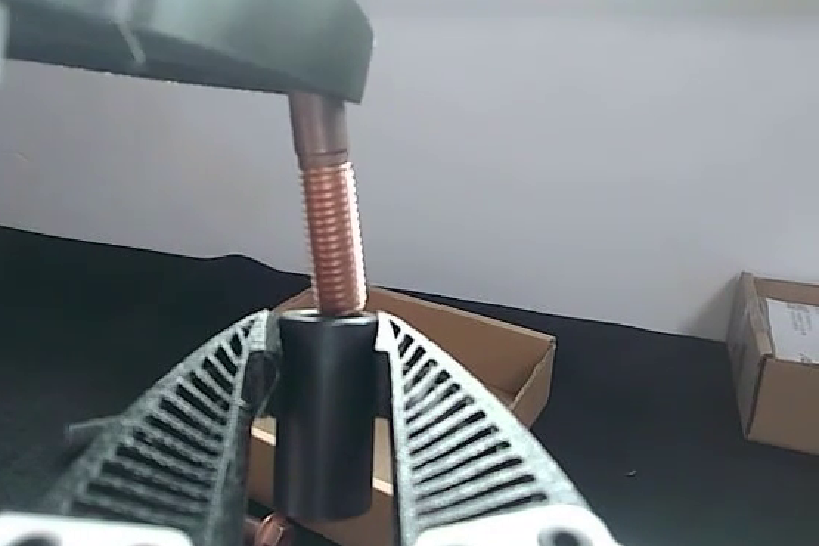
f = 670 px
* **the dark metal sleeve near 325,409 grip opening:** 2 centimeters.
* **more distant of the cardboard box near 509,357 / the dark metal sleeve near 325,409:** The cardboard box.
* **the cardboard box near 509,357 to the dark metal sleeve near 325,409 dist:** 29 centimeters.
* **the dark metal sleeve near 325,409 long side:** 4 centimeters.
